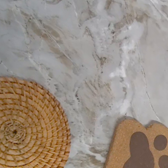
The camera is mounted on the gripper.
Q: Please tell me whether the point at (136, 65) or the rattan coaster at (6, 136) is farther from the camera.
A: The point at (136, 65)
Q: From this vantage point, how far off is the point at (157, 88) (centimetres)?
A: 33.3 cm
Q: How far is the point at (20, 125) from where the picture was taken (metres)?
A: 0.242 m
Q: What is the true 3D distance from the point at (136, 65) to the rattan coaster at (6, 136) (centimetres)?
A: 18.7 cm
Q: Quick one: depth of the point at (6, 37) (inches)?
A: 10.9 in
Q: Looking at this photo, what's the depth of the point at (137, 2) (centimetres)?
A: 37.5 cm
